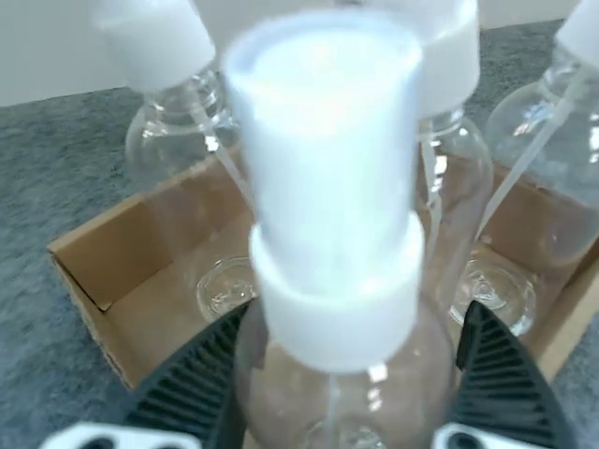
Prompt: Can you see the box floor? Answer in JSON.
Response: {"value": true}

